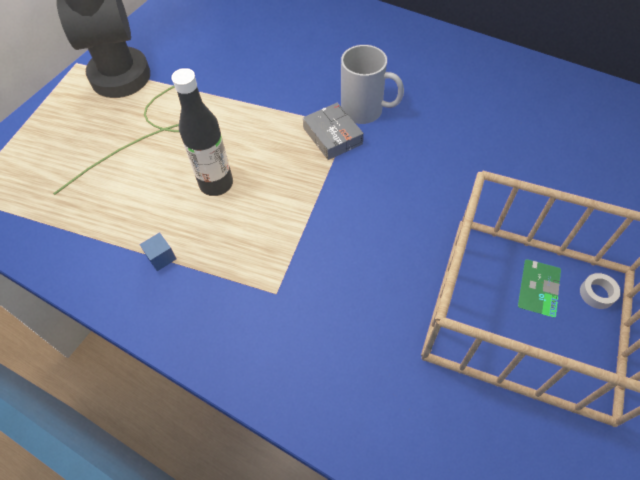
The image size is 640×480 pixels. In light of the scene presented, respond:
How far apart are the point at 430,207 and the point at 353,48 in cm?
30.9

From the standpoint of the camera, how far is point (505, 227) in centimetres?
85.3

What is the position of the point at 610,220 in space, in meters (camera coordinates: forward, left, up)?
(0.855, -0.468, 0.031)

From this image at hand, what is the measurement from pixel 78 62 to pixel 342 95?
0.564m

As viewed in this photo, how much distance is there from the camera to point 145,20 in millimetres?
1160

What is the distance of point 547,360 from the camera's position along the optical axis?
1.973 feet

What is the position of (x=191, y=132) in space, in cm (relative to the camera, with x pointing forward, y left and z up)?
(77.5, 18.8, 15.7)

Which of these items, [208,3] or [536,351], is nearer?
[536,351]

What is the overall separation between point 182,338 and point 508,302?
18.89 inches

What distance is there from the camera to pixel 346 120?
0.944m

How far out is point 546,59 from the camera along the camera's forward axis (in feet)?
3.481

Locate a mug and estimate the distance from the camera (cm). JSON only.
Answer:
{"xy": [366, 87], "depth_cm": 90.7}

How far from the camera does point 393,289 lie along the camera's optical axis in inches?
31.49

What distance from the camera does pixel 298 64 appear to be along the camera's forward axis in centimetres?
107.2

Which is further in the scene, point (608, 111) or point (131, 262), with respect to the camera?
point (608, 111)

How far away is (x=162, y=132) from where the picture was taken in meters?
0.980

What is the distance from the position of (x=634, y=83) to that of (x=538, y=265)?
0.479 metres

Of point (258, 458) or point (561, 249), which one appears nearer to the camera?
point (561, 249)

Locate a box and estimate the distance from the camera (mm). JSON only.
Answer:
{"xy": [333, 131], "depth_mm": 931}
